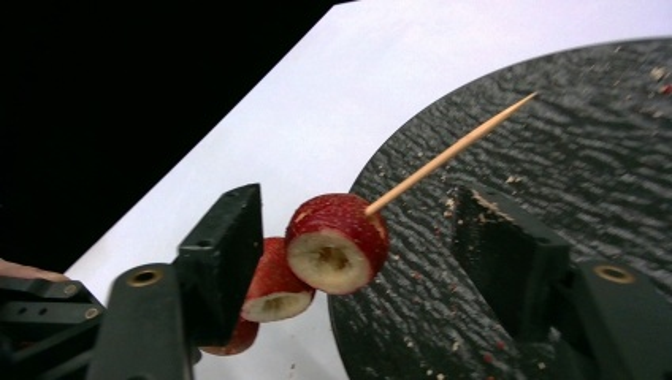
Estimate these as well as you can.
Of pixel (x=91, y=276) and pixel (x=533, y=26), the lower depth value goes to pixel (x=533, y=26).
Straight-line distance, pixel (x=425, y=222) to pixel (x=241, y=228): 115 mm.
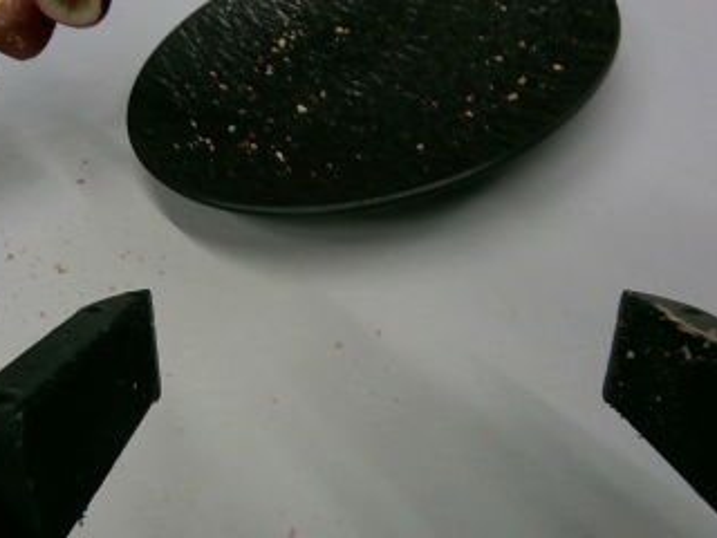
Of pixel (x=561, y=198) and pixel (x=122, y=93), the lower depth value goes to pixel (x=561, y=198).
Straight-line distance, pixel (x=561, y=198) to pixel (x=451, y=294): 53 mm.
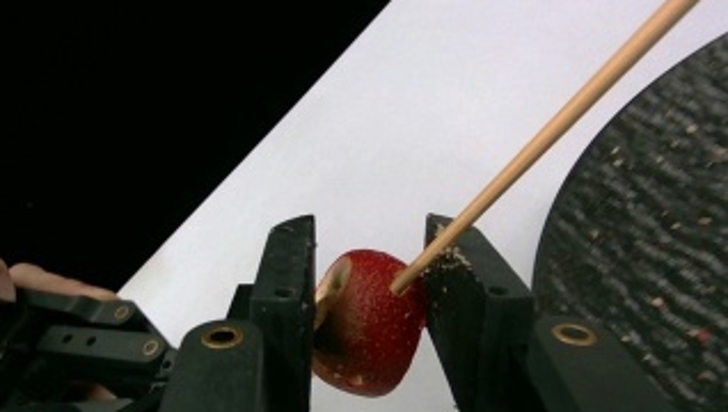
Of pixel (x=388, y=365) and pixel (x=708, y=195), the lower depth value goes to pixel (x=388, y=365).
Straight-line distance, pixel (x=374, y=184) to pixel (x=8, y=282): 192 mm.
